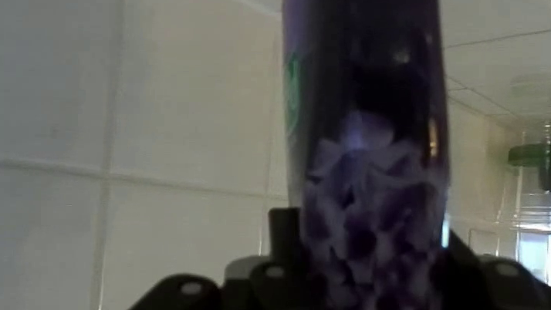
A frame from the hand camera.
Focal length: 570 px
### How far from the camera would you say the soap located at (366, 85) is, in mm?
125 mm

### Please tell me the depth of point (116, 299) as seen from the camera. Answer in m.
0.269 m

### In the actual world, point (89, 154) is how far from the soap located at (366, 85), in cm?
17.3 cm

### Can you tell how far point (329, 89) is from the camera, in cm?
12.8 cm

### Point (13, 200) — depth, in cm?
23.3 cm

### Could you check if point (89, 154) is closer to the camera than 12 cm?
no

